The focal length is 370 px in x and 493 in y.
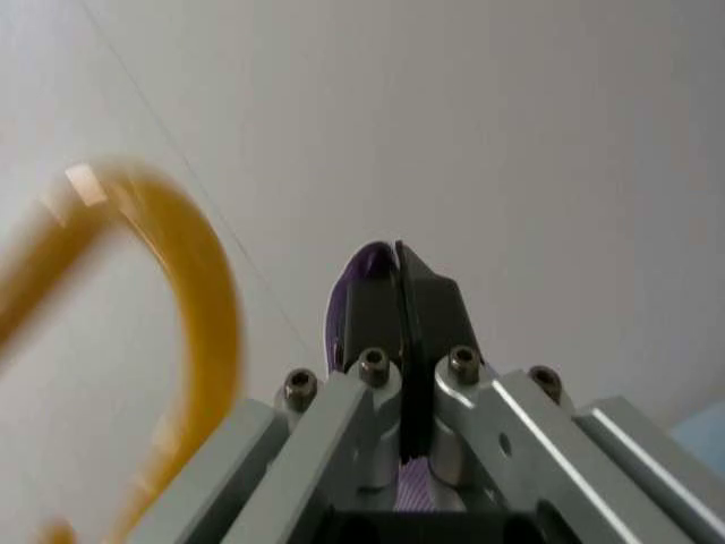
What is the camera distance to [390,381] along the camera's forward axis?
0.09 m

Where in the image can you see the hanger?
(193,295)
